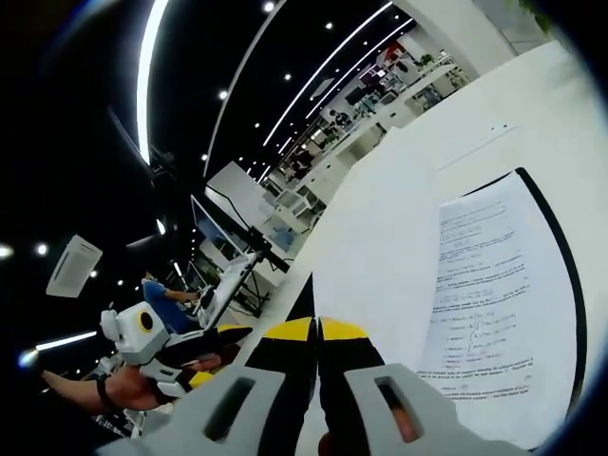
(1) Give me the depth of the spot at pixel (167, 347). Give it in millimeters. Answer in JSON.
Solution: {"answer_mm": 181}
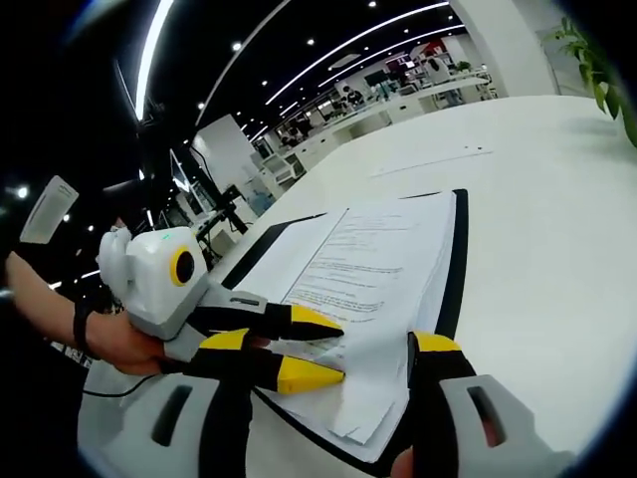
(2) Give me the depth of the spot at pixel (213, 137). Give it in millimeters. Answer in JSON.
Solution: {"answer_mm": 3768}
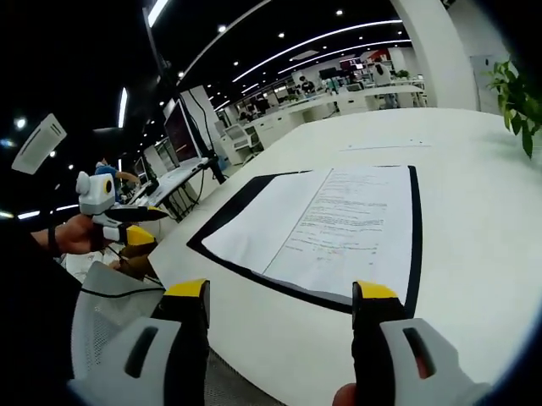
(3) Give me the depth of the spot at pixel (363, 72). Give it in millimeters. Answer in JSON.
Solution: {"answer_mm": 3385}
